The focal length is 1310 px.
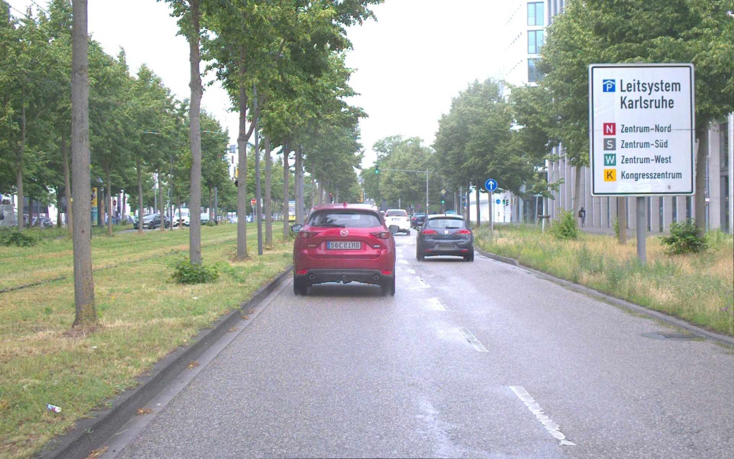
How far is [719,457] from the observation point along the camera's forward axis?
8229 millimetres

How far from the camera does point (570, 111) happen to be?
4404 centimetres

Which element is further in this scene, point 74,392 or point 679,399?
point 679,399

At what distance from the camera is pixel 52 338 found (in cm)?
1459

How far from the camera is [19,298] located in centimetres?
2120

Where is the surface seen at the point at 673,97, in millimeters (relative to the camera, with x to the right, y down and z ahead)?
(7027, -2879, 29789)

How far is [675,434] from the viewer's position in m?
9.18

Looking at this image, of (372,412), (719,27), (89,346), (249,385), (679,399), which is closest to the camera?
(372,412)

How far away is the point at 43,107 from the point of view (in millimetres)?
56071

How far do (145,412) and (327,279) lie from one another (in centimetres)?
1293

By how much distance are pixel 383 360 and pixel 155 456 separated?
532 cm

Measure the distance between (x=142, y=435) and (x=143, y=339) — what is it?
487cm

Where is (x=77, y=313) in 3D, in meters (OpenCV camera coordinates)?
(-3.89, 1.20, 17.77)

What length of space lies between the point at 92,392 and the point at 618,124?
72.1 feet

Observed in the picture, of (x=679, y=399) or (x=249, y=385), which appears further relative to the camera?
(x=249, y=385)

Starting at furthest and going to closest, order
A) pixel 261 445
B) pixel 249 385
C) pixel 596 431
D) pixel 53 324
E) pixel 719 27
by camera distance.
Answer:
pixel 719 27, pixel 53 324, pixel 249 385, pixel 596 431, pixel 261 445

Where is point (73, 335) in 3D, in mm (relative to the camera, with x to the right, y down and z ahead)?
(-3213, 1216, 14483)

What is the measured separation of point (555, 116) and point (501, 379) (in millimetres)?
42240

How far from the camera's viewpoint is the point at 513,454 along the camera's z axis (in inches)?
326

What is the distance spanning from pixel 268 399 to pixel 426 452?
2.41m

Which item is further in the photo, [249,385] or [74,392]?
[249,385]

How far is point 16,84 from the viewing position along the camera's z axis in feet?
171

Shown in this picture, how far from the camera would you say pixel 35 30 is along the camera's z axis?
53.4 m
